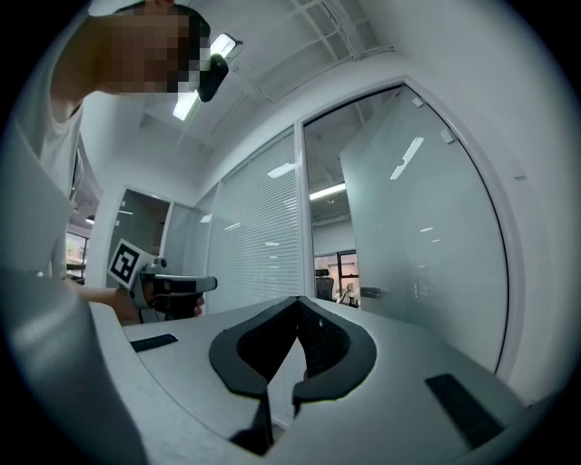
- camera range to the spot at (x=400, y=123): 54.9 cm
- camera range to the spot at (x=310, y=281): 66.2 cm
- camera range to the spot at (x=251, y=173): 118.4 cm
- camera range to the spot at (x=234, y=174): 139.5 cm
- camera range to the spot at (x=283, y=171): 94.4 cm
- camera range to the spot at (x=286, y=285): 72.7 cm
- the spot at (x=215, y=281) range from camera: 21.6 cm
